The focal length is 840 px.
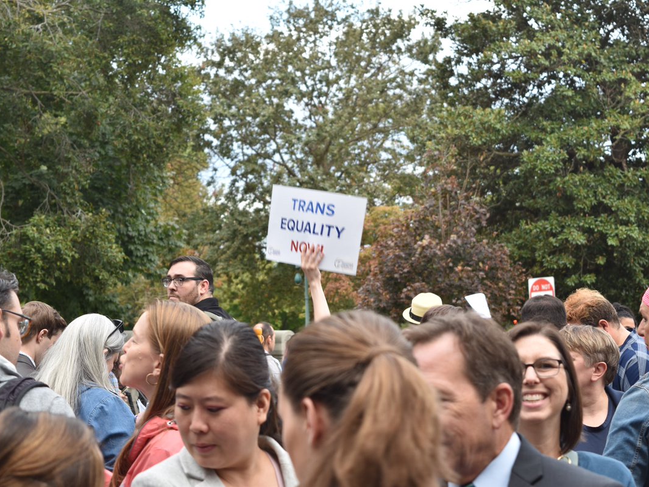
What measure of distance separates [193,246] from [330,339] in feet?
105

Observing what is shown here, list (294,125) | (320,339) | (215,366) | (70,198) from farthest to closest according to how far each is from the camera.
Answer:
(294,125)
(70,198)
(215,366)
(320,339)

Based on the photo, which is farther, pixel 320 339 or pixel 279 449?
pixel 279 449

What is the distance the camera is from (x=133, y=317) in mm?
25675

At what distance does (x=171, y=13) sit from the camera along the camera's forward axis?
2164 centimetres

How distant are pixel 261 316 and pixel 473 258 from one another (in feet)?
66.7

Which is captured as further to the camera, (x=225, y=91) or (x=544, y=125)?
(x=225, y=91)

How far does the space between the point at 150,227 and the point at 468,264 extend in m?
10.2

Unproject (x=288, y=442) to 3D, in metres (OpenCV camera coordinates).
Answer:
(-0.09, 0.47, 2.00)

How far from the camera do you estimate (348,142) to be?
32.9 meters

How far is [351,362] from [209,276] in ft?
15.5

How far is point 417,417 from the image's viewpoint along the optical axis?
1.71 meters

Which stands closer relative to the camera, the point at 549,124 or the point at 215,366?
the point at 215,366

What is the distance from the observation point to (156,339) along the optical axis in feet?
12.6

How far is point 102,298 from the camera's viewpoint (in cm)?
2241

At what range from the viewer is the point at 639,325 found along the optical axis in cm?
529

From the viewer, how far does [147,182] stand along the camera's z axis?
23886mm

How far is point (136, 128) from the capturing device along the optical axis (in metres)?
20.7

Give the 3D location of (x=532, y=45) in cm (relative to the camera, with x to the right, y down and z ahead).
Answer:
(508, -483, 2043)

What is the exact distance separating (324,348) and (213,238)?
1239 inches

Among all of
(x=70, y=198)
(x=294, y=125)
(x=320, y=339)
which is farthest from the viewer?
(x=294, y=125)

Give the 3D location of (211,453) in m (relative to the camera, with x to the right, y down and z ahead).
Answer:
(-0.40, 0.73, 2.94)

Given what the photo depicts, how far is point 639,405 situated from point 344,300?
105 feet
